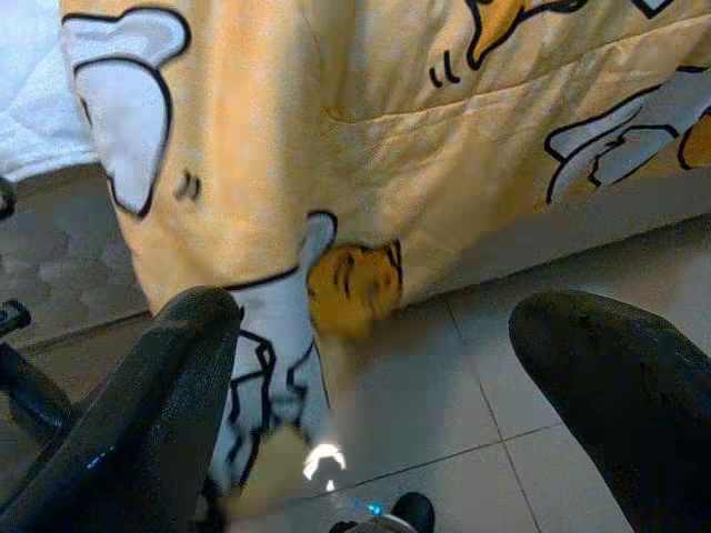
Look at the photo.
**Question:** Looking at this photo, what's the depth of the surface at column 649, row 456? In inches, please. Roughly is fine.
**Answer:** 3 in

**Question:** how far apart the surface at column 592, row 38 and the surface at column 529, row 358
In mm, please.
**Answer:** 396 mm

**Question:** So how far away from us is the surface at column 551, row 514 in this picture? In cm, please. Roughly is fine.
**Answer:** 67 cm

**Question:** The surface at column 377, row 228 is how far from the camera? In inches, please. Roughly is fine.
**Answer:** 17 in

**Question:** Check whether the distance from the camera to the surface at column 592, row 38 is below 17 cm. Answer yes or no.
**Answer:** No

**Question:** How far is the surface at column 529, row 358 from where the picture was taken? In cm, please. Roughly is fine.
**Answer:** 10 cm

